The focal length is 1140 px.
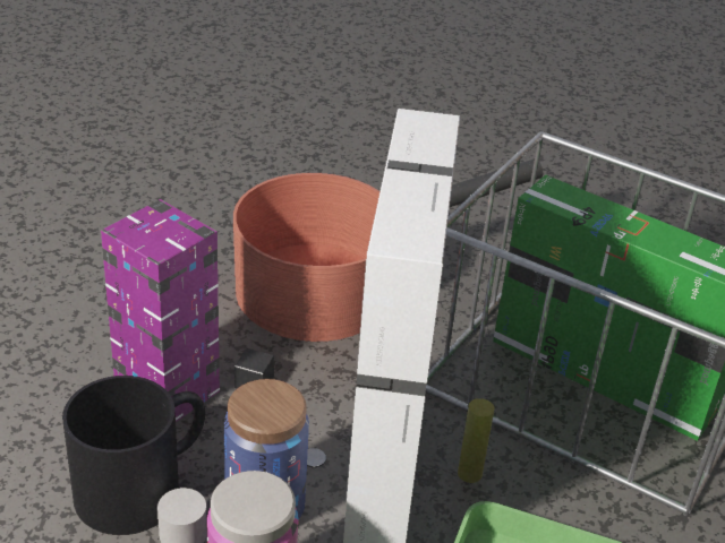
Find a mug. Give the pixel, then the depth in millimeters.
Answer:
(129, 474), 894 millimeters

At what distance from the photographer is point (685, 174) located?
145.3 cm

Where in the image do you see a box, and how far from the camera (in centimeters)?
[631, 273], 102.0 centimeters

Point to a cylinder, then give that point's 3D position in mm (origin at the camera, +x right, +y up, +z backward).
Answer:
[182,517], at (-144, -197, -910)

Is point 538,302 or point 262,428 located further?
point 538,302

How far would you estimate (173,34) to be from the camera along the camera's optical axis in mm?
1681

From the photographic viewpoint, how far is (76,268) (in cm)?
121.5

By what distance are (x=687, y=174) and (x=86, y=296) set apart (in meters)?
0.768

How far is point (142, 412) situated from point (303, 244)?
0.360 metres

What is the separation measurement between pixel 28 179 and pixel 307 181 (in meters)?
0.359

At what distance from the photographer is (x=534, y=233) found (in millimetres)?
1065

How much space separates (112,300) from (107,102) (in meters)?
0.582

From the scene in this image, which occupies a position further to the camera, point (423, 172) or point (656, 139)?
point (656, 139)

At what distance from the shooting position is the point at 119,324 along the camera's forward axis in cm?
100.5

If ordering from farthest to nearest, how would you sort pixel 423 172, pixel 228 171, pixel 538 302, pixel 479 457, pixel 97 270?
pixel 228 171, pixel 97 270, pixel 538 302, pixel 479 457, pixel 423 172

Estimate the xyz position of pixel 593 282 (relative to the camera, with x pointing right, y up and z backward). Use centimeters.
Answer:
(21.3, -1.0, -105.1)

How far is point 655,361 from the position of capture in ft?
3.447

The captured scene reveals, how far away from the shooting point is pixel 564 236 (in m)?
1.045

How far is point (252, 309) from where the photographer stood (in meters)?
1.154

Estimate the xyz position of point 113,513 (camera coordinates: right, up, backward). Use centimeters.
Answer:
(-20.1, -19.5, -91.7)
